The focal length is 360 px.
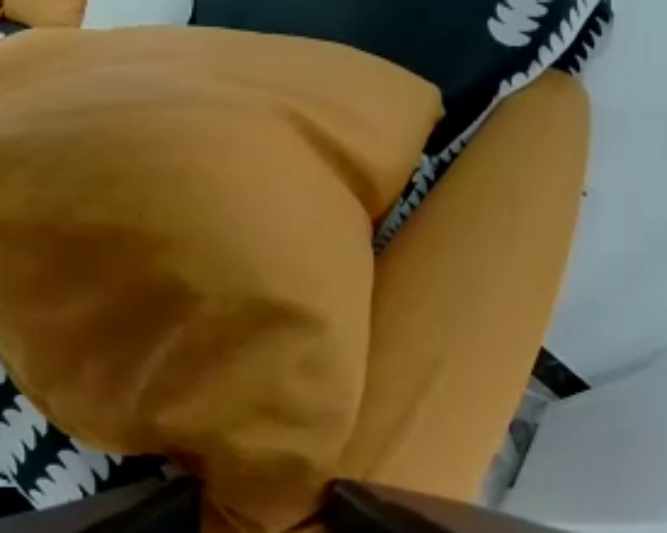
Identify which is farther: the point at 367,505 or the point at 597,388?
the point at 597,388

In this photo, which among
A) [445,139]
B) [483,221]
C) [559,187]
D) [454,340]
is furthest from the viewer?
[445,139]

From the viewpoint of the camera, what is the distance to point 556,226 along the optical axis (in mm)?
238

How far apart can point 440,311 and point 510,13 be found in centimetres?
35.6

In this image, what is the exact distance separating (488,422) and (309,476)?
0.096 meters

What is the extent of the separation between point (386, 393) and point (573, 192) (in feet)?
0.787

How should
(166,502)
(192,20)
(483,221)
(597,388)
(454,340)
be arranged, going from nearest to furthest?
(166,502) → (454,340) → (483,221) → (192,20) → (597,388)

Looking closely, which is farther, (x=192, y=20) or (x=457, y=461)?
(x=192, y=20)

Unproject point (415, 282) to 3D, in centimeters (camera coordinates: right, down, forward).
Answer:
(4.0, 0.7, 18.1)

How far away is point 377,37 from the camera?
0.407m

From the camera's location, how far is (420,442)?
0.130 m

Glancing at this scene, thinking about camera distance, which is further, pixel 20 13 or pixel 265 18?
pixel 20 13

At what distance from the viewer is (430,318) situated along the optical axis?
166 millimetres

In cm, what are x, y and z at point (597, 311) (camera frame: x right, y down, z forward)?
(46.5, 6.9, 59.2)

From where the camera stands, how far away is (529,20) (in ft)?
1.093

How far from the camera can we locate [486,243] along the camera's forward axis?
0.202m

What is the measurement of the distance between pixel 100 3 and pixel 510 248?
0.686m

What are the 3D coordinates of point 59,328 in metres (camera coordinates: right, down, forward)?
(-0.089, 0.019, 0.097)

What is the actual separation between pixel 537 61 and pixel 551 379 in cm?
65.6

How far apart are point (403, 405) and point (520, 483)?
68.7 centimetres

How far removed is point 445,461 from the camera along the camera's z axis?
138 millimetres

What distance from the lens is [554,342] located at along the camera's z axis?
694mm

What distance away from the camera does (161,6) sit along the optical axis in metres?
0.461
